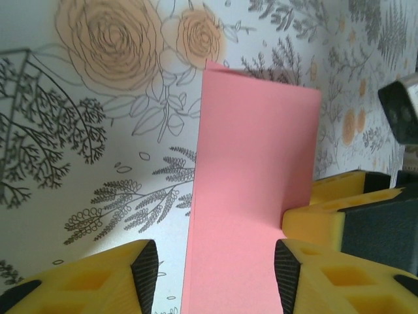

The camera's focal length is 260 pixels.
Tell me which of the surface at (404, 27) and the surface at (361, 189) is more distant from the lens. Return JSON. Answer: {"answer": "surface at (404, 27)"}
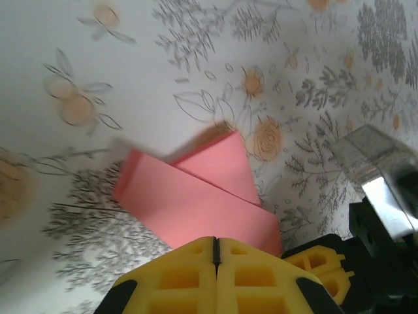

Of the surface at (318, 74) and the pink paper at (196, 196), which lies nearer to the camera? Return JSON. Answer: {"answer": "pink paper at (196, 196)"}
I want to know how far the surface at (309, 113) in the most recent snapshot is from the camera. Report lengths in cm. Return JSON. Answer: {"answer_cm": 20.1}
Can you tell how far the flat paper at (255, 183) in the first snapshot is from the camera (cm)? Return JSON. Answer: {"answer_cm": 15.1}
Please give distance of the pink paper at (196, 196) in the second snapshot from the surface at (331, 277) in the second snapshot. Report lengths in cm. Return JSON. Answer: {"answer_cm": 8.3}
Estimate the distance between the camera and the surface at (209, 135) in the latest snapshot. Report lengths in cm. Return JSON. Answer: {"answer_cm": 14.1}
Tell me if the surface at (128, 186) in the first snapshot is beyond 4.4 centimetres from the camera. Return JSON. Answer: {"answer": true}
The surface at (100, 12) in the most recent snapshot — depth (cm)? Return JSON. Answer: {"answer_cm": 10.6}
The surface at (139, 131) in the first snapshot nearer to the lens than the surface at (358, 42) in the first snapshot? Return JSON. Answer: {"answer": true}
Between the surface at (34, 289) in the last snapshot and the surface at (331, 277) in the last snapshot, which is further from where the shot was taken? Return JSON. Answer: {"answer": "surface at (331, 277) in the last snapshot"}
